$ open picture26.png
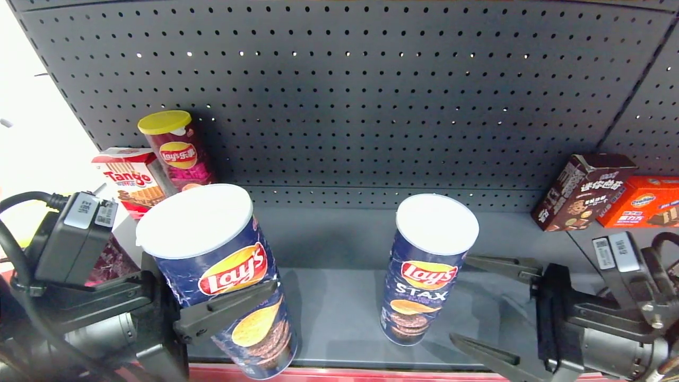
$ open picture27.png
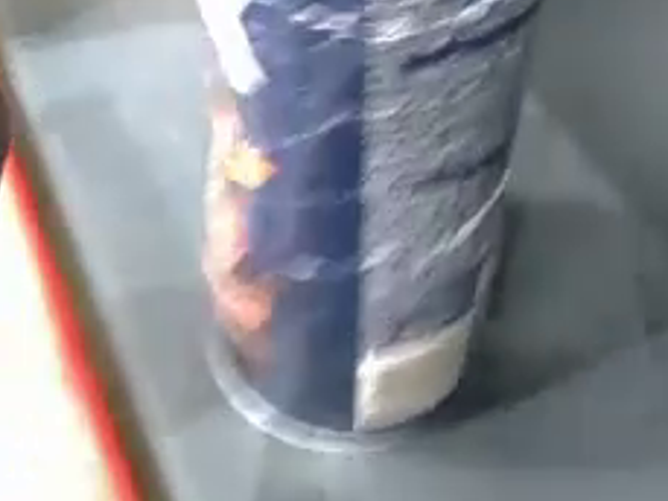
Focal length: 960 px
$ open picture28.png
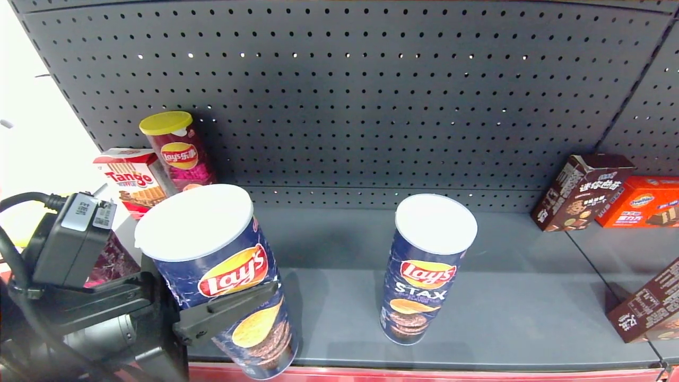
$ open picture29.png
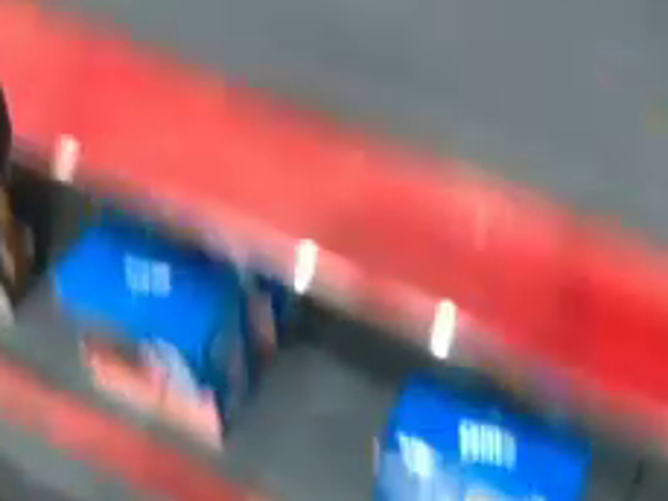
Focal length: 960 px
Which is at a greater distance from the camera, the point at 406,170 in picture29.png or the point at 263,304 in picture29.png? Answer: the point at 263,304 in picture29.png
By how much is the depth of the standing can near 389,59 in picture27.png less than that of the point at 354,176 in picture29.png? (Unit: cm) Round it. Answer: 9 cm
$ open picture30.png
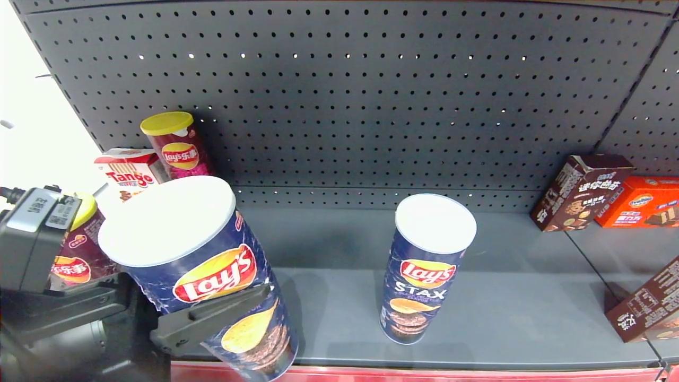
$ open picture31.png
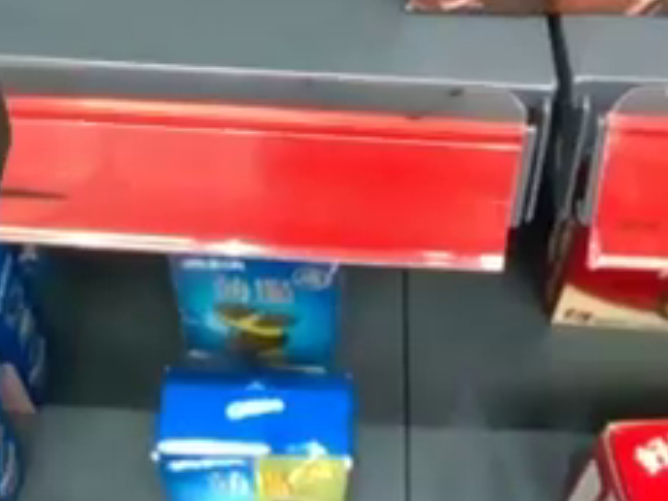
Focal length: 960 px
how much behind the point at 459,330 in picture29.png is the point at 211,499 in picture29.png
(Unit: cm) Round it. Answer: 34 cm
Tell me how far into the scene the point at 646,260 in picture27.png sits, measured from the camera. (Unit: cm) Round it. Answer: 26 cm
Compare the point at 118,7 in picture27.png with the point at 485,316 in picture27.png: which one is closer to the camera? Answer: the point at 485,316 in picture27.png
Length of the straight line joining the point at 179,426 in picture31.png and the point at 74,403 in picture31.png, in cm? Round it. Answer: 14 cm
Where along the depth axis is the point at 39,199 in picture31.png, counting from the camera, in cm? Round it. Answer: 24 cm
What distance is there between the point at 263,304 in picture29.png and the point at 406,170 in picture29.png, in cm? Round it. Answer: 33 cm
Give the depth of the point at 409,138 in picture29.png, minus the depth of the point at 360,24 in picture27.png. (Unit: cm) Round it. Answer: 9 cm
